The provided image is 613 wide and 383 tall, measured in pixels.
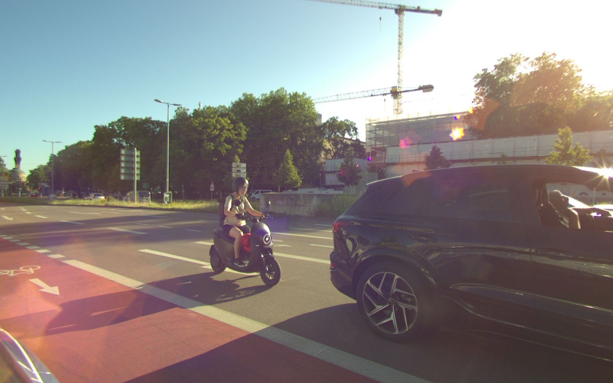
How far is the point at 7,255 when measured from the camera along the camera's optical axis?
8260 millimetres

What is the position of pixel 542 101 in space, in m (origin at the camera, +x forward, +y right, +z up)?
(52.26, 35.33, 13.06)

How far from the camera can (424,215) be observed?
3229 millimetres

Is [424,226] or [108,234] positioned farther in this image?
[108,234]

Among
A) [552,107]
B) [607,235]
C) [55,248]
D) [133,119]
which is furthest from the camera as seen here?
[133,119]

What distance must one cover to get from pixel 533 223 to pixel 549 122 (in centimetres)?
5670

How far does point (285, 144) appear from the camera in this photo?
78.1m

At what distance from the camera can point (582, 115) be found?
4573 centimetres

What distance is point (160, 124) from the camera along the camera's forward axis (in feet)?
250

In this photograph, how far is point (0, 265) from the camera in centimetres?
709

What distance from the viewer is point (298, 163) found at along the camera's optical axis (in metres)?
77.1

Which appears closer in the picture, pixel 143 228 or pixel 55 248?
pixel 55 248

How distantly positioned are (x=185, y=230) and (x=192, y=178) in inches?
2111

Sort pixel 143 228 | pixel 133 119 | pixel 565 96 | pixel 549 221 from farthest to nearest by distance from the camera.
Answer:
pixel 133 119, pixel 565 96, pixel 143 228, pixel 549 221

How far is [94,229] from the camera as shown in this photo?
13633 millimetres

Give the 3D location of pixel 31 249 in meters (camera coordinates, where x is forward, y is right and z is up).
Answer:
(9.16, -7.28, -1.47)

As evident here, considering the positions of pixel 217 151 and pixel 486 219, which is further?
pixel 217 151

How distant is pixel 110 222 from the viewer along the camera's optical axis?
56.3 feet

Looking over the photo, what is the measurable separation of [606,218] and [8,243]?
13.8 metres

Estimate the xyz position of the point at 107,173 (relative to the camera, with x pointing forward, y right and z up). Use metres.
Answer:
(79.09, -45.59, 4.04)

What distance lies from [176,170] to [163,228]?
2305 inches

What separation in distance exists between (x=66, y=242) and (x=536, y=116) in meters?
55.9

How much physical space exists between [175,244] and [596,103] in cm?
5836
